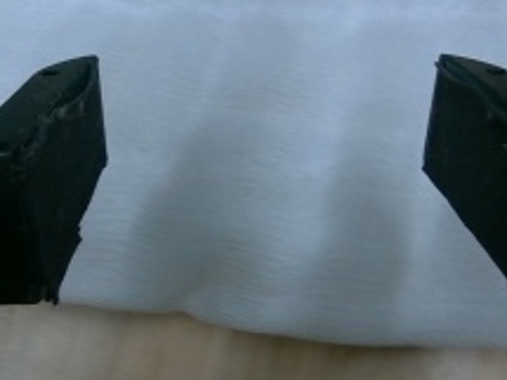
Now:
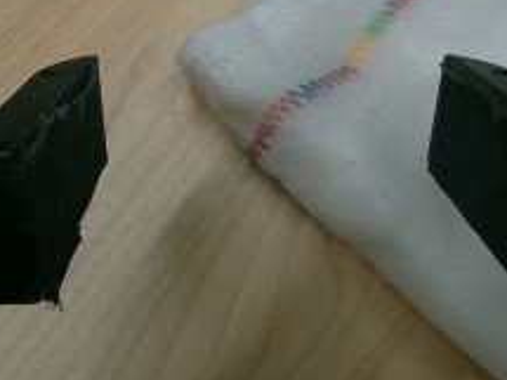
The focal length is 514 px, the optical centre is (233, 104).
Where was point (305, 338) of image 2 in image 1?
out of view
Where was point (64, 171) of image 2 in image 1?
on the gripper
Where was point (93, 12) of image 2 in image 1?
out of view
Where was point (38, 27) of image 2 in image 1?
out of view
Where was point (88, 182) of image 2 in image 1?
on the gripper
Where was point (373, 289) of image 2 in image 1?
out of view
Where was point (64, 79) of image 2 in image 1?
on the gripper
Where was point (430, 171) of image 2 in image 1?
on the gripper
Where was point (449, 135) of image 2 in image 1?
on the gripper
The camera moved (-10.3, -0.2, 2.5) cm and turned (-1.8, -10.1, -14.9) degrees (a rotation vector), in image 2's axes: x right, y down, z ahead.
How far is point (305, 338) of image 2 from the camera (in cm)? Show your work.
In image 1: out of view, so can't triangulate
Depth by eye ≈ 11.3 cm
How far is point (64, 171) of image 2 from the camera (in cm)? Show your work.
In image 1: it moves with the camera, so can't triangulate
Depth by eye ≈ 8.3 cm
